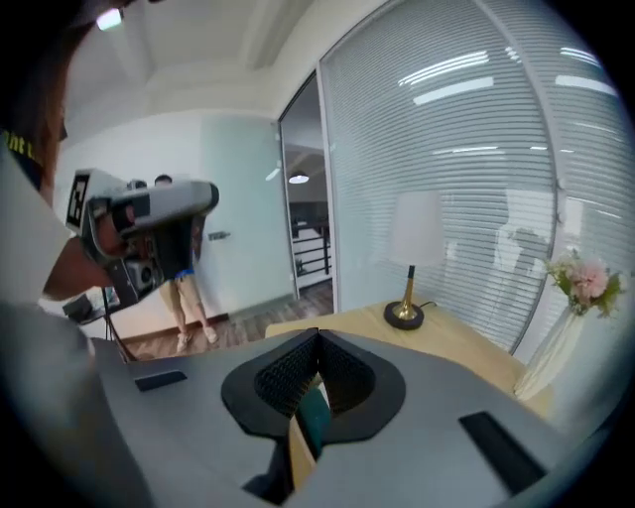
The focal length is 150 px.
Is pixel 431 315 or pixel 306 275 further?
pixel 306 275

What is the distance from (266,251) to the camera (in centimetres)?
164.3

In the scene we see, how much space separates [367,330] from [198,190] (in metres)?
0.499

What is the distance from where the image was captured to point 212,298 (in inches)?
53.11

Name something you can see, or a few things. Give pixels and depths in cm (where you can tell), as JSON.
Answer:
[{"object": "brass lamp", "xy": [405, 313], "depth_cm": 41.0}, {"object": "green packet", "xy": [318, 422]}]

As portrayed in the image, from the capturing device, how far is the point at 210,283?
4.372ft

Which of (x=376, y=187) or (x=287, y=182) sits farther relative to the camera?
(x=287, y=182)

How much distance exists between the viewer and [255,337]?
1192 mm

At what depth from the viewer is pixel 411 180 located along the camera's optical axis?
0.534 meters

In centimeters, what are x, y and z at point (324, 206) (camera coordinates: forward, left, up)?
(223.7, -10.0, 71.0)

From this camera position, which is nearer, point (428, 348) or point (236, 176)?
point (428, 348)

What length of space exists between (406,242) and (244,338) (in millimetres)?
1452

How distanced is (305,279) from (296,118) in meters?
2.227

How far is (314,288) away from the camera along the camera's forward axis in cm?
223.7

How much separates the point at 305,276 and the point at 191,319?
1691 mm

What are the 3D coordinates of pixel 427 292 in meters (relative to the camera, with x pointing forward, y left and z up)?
(0.549, -0.465, -0.168)

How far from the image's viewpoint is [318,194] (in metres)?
2.109

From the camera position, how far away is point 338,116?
732 millimetres
